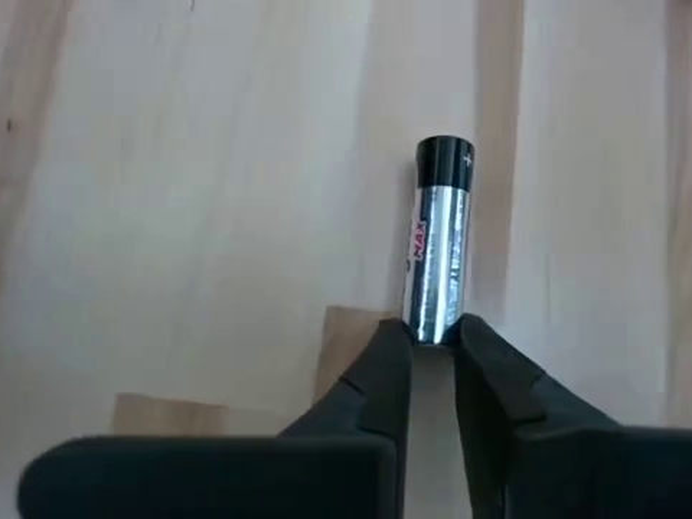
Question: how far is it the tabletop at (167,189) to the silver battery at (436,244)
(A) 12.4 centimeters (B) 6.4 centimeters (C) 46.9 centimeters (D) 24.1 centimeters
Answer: B

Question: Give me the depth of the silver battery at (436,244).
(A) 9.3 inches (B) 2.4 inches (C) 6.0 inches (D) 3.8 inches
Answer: D

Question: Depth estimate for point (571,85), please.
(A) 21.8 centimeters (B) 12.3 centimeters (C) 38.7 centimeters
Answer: B

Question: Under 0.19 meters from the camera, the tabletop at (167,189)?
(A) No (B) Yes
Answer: B

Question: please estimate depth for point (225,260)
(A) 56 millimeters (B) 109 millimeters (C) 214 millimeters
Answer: B

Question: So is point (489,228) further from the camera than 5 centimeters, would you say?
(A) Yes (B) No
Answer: A

